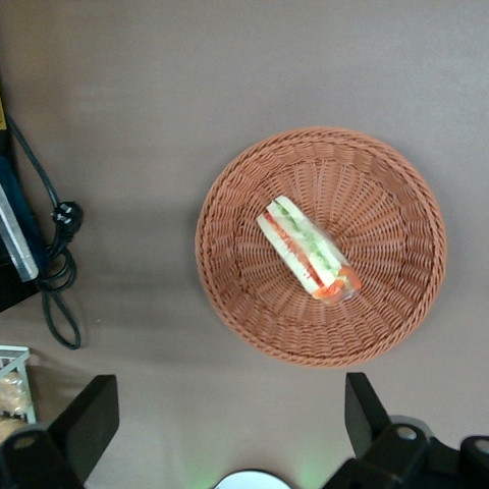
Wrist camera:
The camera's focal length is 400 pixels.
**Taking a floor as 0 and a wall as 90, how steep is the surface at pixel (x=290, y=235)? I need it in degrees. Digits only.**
53

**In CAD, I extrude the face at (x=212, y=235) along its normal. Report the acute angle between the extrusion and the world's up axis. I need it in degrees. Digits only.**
62

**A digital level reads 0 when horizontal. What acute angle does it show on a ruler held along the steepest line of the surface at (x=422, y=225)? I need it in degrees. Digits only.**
62

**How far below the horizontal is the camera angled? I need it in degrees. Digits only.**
70

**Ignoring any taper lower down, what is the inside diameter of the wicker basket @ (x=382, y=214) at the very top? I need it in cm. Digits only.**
27.2

